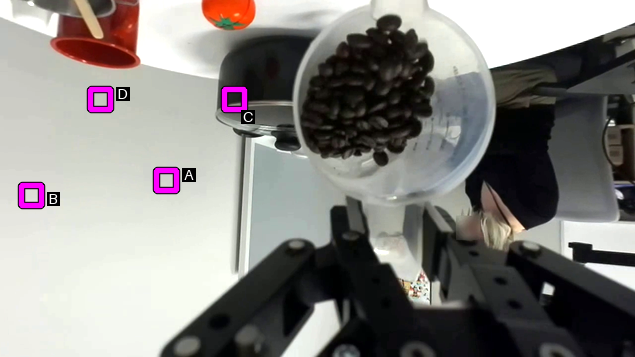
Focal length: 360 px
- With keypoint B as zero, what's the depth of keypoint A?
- By about 295mm.
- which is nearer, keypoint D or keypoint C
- That would be keypoint C.
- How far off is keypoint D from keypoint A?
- Roughly 267mm in a straight line.
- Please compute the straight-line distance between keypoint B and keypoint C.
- It comes to 496mm.
